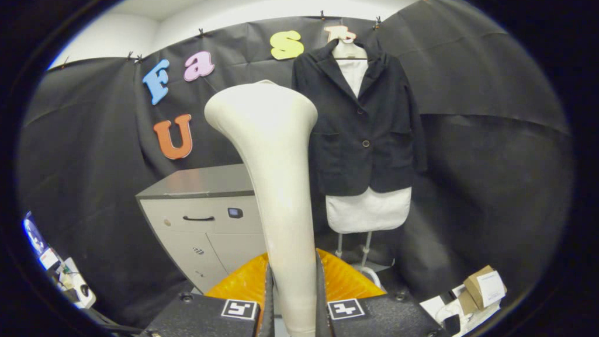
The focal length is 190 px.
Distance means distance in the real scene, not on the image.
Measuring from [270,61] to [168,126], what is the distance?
2.467ft

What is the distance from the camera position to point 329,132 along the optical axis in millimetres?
616

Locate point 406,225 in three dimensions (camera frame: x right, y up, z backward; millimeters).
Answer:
(711, -426, -1044)

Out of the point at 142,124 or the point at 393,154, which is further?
the point at 142,124

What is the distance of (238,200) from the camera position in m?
0.464

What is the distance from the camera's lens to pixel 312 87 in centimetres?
59.2

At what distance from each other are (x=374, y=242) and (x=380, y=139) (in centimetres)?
89.0

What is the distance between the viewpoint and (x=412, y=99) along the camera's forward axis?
1.894 feet

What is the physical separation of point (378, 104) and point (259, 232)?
24.21 inches

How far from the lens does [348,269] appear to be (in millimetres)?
102

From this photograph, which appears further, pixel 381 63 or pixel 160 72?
pixel 160 72

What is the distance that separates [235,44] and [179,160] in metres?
0.886

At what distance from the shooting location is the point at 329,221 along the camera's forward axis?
707 mm

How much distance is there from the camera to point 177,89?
33.67 inches

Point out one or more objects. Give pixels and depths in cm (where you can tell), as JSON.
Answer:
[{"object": "black jacket", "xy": [363, 124], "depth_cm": 59.8}, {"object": "cream garment steamer", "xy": [276, 163]}, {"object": "white dress form", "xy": [367, 208], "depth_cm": 64.1}, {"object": "grey cabinet", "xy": [201, 220], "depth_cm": 48.0}]

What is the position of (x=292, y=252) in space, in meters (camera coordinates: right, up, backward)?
(-0.004, -0.060, -0.107)

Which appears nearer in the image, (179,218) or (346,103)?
(179,218)

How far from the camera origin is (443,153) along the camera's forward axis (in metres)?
0.661
